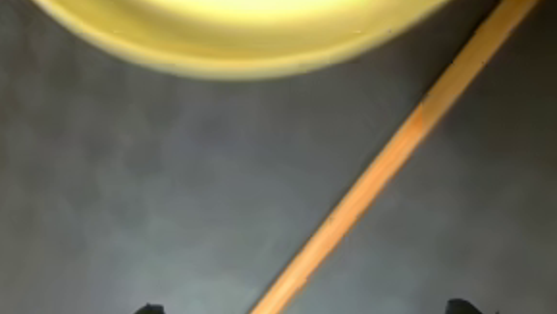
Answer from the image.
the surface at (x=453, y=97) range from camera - 6.9 inches
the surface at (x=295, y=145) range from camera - 7.4 inches
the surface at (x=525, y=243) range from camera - 7.0 inches
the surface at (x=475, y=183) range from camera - 7.0 inches
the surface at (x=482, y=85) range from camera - 6.8 inches
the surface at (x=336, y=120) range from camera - 7.2 inches
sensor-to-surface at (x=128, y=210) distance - 8.0 inches
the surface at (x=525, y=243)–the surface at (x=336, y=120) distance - 2.5 inches
